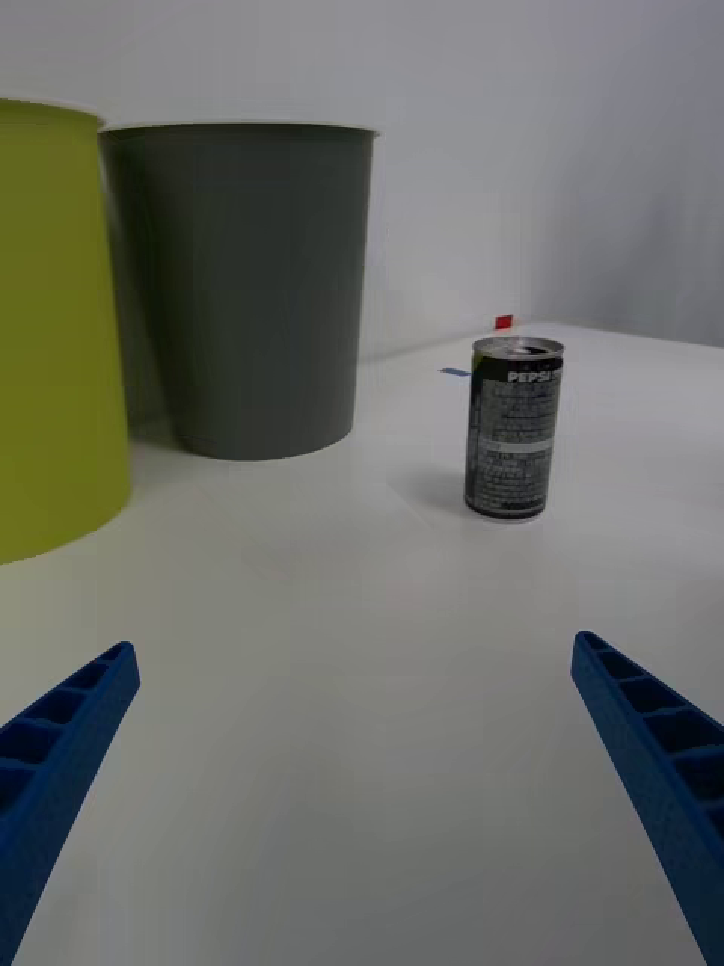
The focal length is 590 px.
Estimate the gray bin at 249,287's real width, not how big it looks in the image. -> About 6.4 inches
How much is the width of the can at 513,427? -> About 2.0 inches
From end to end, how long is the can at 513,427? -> About 4.4 inches
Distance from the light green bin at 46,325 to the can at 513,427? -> About 10.1 inches
